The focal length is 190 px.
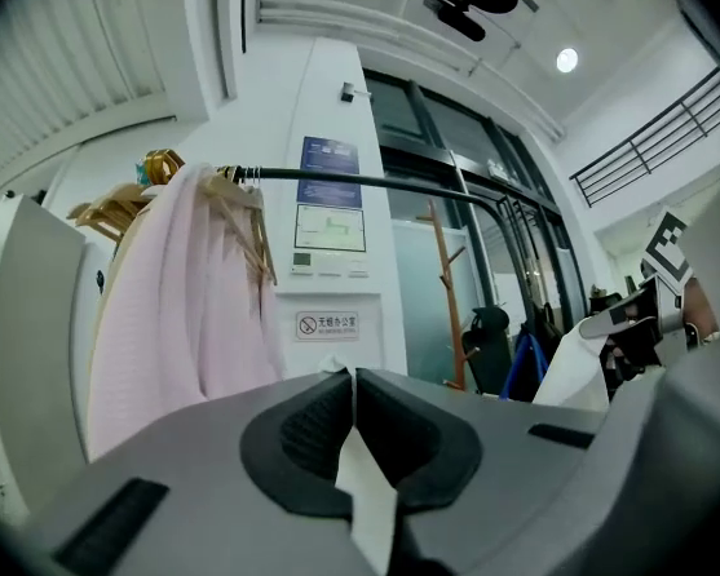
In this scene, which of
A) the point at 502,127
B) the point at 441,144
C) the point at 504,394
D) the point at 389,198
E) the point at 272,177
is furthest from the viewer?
the point at 502,127

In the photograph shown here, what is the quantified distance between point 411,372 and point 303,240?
0.998 m

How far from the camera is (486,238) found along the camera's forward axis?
1.674 m

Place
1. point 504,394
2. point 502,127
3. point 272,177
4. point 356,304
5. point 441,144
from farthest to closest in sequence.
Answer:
1. point 502,127
2. point 441,144
3. point 356,304
4. point 504,394
5. point 272,177

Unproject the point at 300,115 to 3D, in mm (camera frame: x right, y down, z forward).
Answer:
(-356, -1047, 909)

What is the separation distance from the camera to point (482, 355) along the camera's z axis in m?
1.098

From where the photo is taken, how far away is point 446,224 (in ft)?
5.329

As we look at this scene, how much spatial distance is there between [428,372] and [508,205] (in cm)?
203.5

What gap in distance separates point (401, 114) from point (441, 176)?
116.1 centimetres

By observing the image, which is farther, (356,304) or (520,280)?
(356,304)

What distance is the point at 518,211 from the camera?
6.244 ft

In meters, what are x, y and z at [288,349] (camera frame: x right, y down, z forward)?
(-0.265, 0.234, 0.699)

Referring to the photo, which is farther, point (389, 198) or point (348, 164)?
point (389, 198)

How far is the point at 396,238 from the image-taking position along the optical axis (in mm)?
1331

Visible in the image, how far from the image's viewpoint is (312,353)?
0.720 m

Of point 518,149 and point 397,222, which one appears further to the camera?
point 518,149

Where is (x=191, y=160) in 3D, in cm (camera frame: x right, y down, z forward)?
(-85.8, -64.1, 68.5)

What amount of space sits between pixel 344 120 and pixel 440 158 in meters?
1.031

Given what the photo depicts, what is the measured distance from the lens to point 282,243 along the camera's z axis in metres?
0.729

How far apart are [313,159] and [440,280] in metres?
1.139

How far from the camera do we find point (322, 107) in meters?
0.971

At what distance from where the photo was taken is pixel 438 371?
4.066 ft

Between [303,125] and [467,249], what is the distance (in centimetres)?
153.4
